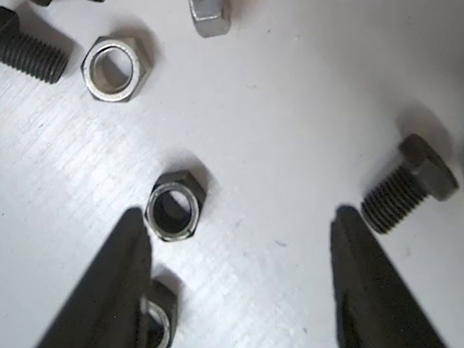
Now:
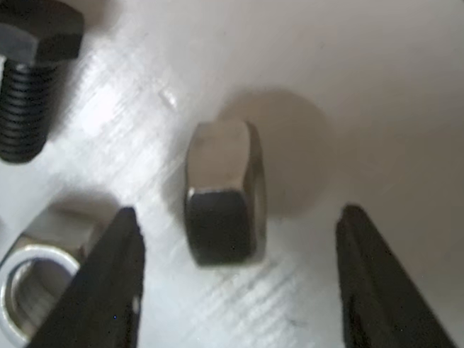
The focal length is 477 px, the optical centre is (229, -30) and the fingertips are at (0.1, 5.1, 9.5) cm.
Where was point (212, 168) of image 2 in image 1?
out of view
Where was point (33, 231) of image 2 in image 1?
[104, 37]
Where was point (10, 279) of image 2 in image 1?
[94, 59]
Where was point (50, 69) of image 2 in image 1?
out of view
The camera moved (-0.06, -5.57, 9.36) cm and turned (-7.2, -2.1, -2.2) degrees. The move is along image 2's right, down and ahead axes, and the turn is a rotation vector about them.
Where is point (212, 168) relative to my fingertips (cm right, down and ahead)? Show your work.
In image 1: out of view, so can't triangulate
Depth ≈ 9.0 cm
Right of the camera ≈ -0.3 cm
Down from the camera ≈ 3.5 cm
Offset = (right, down, depth) − fingertips = (-0.3, 3.5, 9.0) − (0.1, 5.1, 9.5) = (-0.4, -1.6, -0.5) cm
Between the fingers? maybe
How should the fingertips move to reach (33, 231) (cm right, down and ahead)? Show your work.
In image 1: (104, 37)
Lens distortion: small
Corrected for the turn = (104, 37) rotated by (7.2, 2.1, 2.2) degrees = (122, -28)
Parallax in y = -28 − 231 = -259 px
Pixels from centre = -28 − (-30) = 2 px
Depth = (focal length × move down − pixels from centre × move ahead) ÷ parallax = (477 × (-5.57) − 2 × 9.36) ÷ (-259) = (-2656.89 − 18.72) ÷ (-259) = -2675.61 ÷ (-259) = 10.3 cm
Right of the camera ≈ -4.2 cm
Down from the camera ≈ 5.3 cm
Offset = (right, down, depth) − fingertips = (-4.2, 5.3, 10.3) − (0.1, 5.1, 9.5) = (-4.3, 0.2, 0.8) cm
Between the fingers? maybe
